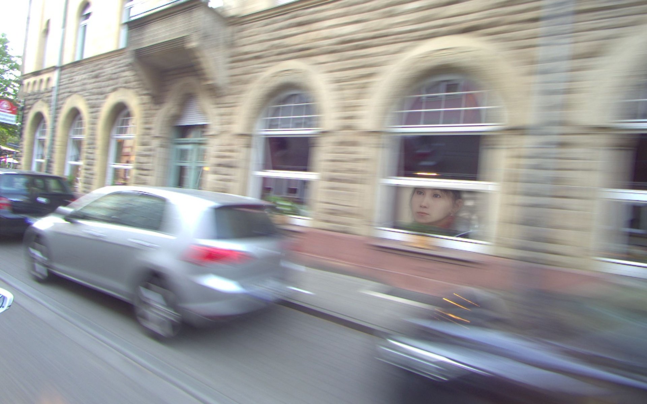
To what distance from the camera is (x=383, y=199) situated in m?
6.32

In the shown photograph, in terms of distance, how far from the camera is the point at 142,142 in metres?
9.73

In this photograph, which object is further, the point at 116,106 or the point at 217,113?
the point at 116,106

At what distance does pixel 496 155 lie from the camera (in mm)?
5130

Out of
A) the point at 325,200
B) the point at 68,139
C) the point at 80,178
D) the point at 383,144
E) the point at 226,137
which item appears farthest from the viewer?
the point at 68,139

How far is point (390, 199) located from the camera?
6.64 metres

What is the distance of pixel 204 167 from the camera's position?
9.10 metres

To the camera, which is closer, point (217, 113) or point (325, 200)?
point (325, 200)

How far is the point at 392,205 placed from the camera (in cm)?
662

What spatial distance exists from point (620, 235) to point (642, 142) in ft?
30.1

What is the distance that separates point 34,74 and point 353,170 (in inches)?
616

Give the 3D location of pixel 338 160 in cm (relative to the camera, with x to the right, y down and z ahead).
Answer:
(27, -95, 644)

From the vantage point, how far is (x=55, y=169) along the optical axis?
12.9 metres

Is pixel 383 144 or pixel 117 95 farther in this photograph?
pixel 117 95

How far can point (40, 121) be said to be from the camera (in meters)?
14.5

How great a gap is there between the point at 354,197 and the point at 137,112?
7.68 metres

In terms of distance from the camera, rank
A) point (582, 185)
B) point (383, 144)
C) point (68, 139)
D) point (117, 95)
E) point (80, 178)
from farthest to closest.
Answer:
1. point (68, 139)
2. point (80, 178)
3. point (117, 95)
4. point (383, 144)
5. point (582, 185)

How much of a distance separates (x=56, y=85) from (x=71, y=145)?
7.29 ft

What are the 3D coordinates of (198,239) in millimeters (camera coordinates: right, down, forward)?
(-1213, 266, 3192)

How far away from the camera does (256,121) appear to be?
788 centimetres

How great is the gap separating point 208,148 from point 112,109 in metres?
5.02

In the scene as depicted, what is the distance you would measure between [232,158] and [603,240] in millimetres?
7086

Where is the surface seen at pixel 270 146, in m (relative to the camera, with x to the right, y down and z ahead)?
(-1.35, -1.54, 8.30)
